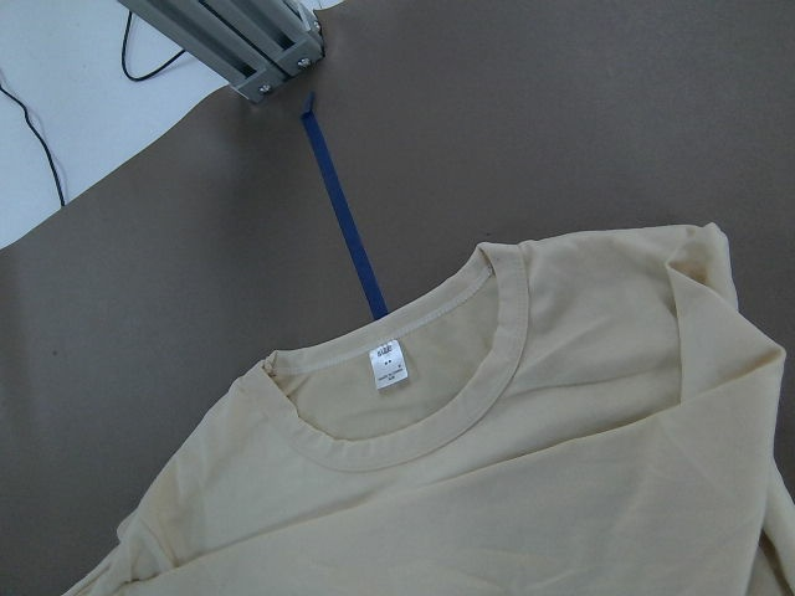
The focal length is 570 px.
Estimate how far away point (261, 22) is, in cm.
35.2
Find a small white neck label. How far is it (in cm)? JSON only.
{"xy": [388, 360], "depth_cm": 34.0}
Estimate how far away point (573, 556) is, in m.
0.282
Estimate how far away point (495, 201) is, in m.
0.331
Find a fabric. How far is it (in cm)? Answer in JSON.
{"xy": [573, 440], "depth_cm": 29.1}
